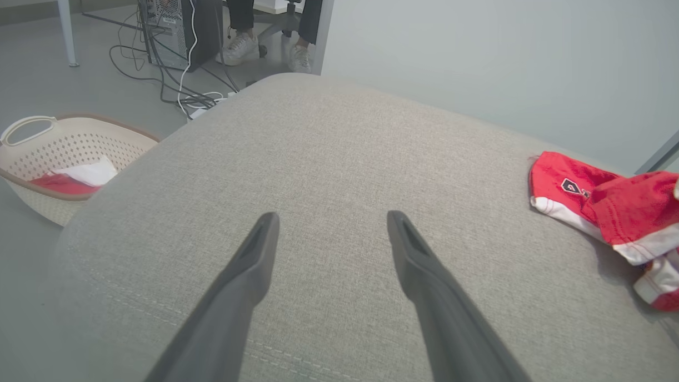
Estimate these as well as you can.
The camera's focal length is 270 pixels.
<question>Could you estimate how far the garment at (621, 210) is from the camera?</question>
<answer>25.5 cm</answer>
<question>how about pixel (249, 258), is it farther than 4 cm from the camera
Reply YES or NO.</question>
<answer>YES</answer>
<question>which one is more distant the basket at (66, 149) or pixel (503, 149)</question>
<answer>The basket at (66, 149)</answer>
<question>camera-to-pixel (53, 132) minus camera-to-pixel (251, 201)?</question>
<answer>38.4 cm</answer>
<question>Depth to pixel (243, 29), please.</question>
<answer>152.1 cm</answer>
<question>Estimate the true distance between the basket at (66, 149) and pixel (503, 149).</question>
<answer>94.2 cm</answer>
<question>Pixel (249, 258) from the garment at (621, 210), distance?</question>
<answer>35.0 cm</answer>
